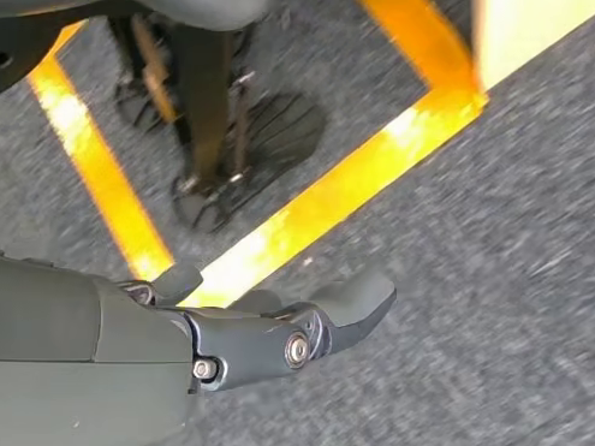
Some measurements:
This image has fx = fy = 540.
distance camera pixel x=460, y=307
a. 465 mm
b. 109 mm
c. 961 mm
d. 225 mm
a
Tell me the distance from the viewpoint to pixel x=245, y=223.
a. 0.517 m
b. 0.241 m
a
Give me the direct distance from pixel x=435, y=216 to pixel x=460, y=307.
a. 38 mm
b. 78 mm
b
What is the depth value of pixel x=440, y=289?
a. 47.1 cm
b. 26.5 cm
a
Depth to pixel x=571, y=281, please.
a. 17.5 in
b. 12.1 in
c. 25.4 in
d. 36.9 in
a
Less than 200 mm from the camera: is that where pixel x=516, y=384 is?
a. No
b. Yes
a
